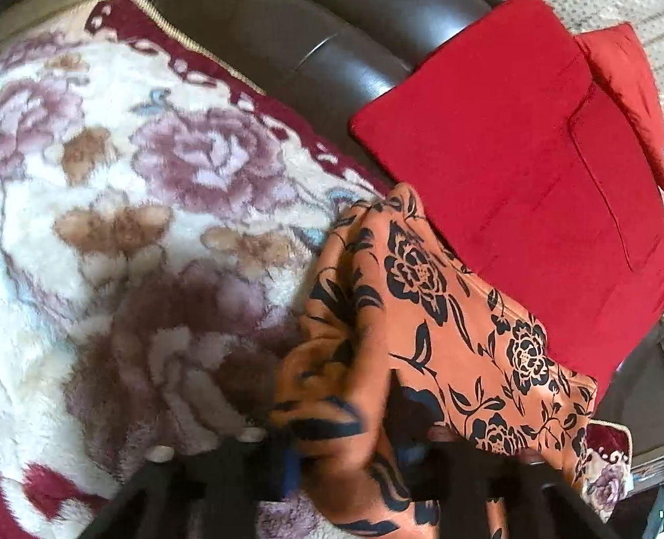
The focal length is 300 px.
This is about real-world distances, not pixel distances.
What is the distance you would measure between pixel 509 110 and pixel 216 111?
0.305m

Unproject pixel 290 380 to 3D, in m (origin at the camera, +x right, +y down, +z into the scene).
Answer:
(-0.014, 0.037, 0.095)

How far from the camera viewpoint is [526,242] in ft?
1.063

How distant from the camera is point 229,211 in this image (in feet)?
0.432

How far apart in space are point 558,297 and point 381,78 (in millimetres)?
356

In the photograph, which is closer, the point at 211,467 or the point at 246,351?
the point at 211,467

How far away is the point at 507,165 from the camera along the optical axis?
0.296 m

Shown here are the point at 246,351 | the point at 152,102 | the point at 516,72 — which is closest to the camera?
the point at 246,351

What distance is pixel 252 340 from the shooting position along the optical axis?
0.107m

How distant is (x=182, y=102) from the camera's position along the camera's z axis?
16.0cm

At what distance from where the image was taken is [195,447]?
76 mm

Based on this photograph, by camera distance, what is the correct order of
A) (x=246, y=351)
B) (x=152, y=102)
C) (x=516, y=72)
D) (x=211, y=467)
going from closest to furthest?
(x=211, y=467)
(x=246, y=351)
(x=152, y=102)
(x=516, y=72)

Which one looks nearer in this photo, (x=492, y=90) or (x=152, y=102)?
(x=152, y=102)

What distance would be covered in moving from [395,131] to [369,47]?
0.326 feet

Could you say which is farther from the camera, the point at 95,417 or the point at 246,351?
the point at 246,351

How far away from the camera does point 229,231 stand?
126 mm

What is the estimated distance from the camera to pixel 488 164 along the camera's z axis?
295mm

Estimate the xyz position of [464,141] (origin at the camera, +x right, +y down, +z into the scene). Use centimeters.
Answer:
(14.0, -14.2, 28.4)

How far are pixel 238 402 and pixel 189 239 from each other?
0.215 ft

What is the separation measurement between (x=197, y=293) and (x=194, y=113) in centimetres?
12.8

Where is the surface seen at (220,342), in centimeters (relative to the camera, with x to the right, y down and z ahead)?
(-3.9, 2.5, 10.0)

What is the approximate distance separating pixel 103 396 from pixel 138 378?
14mm

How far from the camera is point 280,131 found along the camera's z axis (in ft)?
0.666
